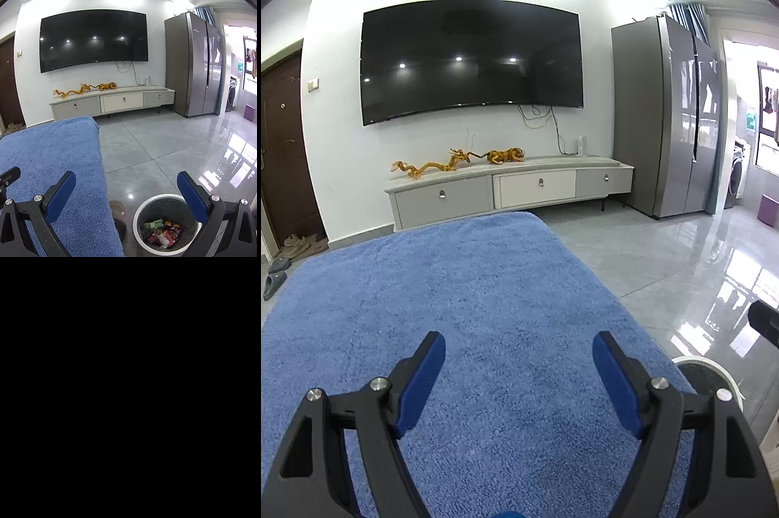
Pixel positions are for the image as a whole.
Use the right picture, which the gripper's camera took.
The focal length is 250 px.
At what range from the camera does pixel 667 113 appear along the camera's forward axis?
1.28 meters

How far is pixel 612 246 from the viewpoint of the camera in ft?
4.52

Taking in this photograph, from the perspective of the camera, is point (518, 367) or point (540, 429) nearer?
point (540, 429)

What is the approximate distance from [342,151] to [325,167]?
16.4 centimetres

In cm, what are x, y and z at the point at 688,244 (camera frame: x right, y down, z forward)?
(118.2, -11.7, 142.2)

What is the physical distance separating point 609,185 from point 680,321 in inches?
49.08

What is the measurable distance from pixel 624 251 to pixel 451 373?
1317 millimetres

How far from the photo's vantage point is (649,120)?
145.7 cm

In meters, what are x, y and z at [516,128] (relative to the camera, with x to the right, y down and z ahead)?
(-0.023, -0.926, 1.563)

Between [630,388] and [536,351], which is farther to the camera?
[536,351]

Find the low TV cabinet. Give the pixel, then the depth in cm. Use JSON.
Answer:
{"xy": [510, 190], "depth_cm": 149.4}

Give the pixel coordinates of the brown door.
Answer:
(280,152)

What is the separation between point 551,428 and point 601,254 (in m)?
1.22

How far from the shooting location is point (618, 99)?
1651mm

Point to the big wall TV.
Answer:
(469, 59)

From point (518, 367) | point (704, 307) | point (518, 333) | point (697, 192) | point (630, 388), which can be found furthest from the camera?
point (697, 192)

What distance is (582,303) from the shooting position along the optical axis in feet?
0.96

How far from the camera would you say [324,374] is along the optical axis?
188 millimetres

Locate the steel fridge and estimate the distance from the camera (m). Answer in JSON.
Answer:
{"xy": [665, 140], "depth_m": 1.393}

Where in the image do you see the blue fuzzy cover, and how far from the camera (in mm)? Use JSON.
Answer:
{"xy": [451, 318], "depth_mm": 276}

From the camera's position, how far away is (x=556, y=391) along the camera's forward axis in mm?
194

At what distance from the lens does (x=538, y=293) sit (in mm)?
314
